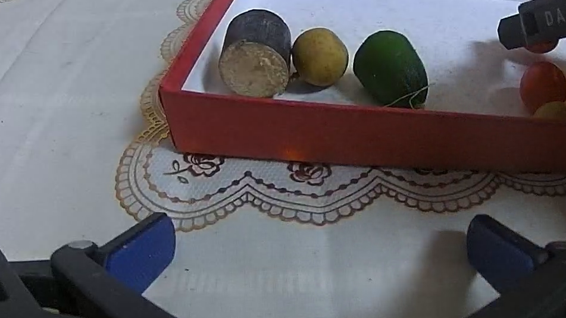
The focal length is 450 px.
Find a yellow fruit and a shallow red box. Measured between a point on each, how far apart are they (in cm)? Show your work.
Yellow fruit: pixel (321, 57), depth ≈ 20.2 cm
Shallow red box: pixel (394, 144), depth ≈ 16.9 cm
Difference in the image plane ≈ 4.7 cm
Depth difference = 20.2 − 16.9 = 3.3 cm
Distance = √(difference in the image plane² + depth difference²) = √(4.7² + 3.3²) = 5.7 cm
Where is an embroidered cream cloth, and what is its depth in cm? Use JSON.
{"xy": [7, 93], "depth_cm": 22.2}
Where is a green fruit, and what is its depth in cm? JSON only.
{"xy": [389, 69], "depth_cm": 19.5}
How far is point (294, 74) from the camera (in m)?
0.213
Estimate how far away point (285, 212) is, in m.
0.162
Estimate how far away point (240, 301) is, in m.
0.132
